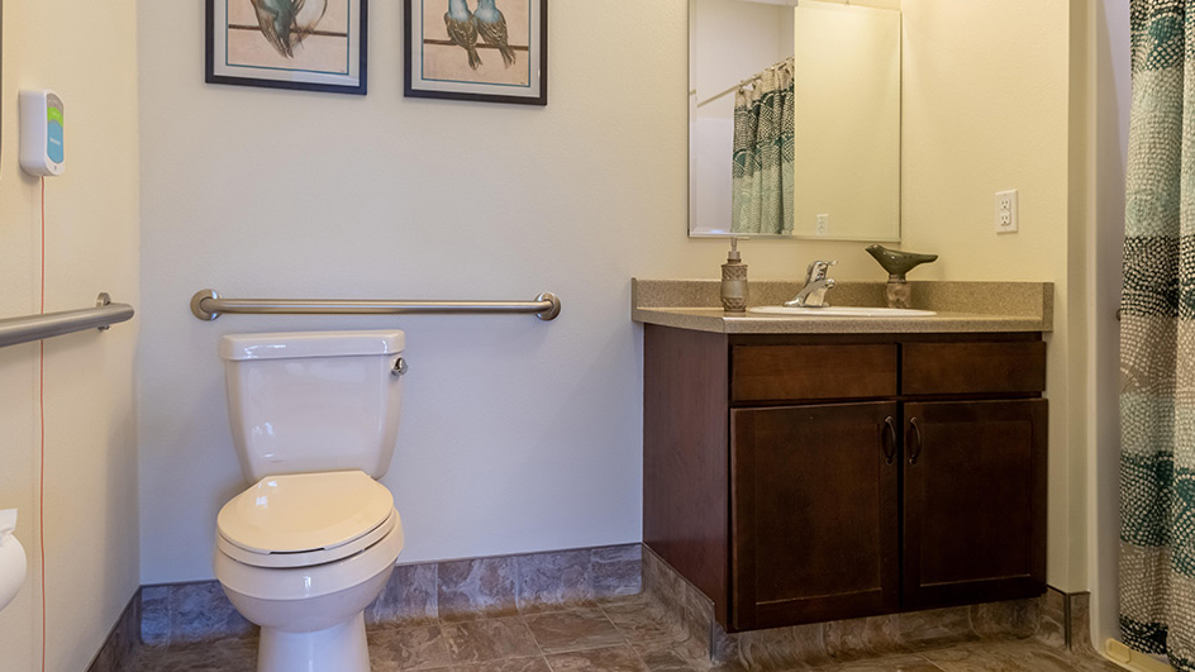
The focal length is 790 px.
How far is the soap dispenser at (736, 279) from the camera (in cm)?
203.7
